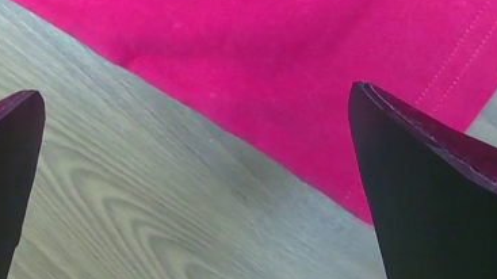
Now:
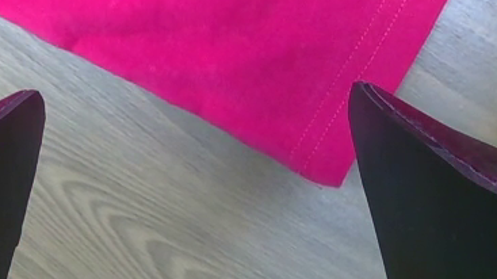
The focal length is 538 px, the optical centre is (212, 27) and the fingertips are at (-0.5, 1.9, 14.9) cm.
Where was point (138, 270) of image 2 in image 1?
out of view
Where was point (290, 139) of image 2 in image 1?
[346, 179]
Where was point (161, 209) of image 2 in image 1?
[204, 234]
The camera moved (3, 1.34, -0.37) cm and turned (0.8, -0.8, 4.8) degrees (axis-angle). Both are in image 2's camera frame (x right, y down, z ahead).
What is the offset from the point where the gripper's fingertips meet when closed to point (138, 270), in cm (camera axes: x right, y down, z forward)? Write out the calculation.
Match in image 1: out of view, so can't triangulate
Estimated depth ≈ 24.4 cm
Right of the camera = (x - centre x) · depth / focal length = (138 - 212) · 24.4 / 538 = -3.4 cm
Down from the camera = (y - centre y) · depth / focal length = (270 - 27) · 24.4 / 538 = 11.0 cm
From the fingertips = (right, down, depth) - fingertips = (-3.4, 11.0, 24.4) - (-0.5, 1.9, 14.9) = (-2.9, 9.1, 9.5) cm
Between the fingers? no
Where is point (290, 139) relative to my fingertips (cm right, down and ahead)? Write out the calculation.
Match in image 1: (346, 179)
Lens distortion: small
Without the rotation = (346, 179) rotated by (-0.8, 0.8, -4.8) degrees = (367, 176)
Parallax in x = 367 - 290 = 77 px
Pixels from centre = 367 - 212 = 155 px
Depth = (focal length · move right - pixels from centre · move ahead) / parallax = (538 · 3 - 155 · (-0.37)) / 77 = (1614 - (-57.35)) / 77 = 1671.35 / 77 = 21.7 cm
Right of the camera = (x - centre x) · depth / focal length = (290 - 212) · 21.7 / 538 = 3.1 cm
Down from the camera = (y - centre y) · depth / focal length = (139 - 27) · 21.7 / 538 = 4.5 cm
From the fingertips = (right, down, depth) - fingertips = (3.1, 4.5, 21.7) - (-0.5, 1.9, 14.9) = (3.6, 2.6, 6.8) cm
Between the fingers? no
